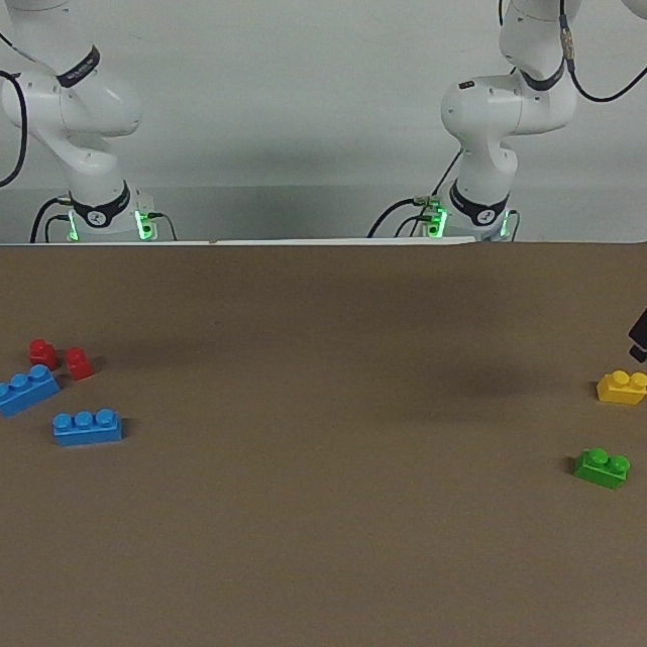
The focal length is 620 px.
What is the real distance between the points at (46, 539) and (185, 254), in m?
0.588
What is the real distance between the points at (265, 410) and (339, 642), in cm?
36.9
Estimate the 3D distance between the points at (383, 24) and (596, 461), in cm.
118.1
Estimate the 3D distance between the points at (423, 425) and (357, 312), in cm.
25.4
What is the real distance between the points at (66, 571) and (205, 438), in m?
0.274
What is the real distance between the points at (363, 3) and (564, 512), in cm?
124.5
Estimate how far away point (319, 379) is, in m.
1.056
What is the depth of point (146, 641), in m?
0.812
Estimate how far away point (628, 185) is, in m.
1.955
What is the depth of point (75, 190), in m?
1.258
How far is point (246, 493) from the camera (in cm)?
93.3
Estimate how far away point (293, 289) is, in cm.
117.1
